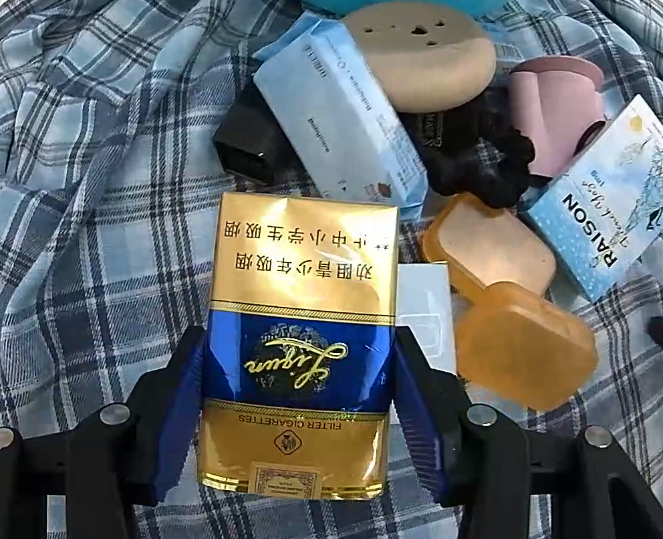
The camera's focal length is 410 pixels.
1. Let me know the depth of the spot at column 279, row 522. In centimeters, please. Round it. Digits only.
15
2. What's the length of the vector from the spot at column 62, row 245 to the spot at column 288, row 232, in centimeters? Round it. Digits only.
10
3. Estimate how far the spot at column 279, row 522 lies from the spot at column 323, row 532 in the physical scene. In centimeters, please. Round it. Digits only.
2
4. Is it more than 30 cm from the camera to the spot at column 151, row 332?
no
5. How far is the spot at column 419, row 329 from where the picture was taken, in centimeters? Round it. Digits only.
15
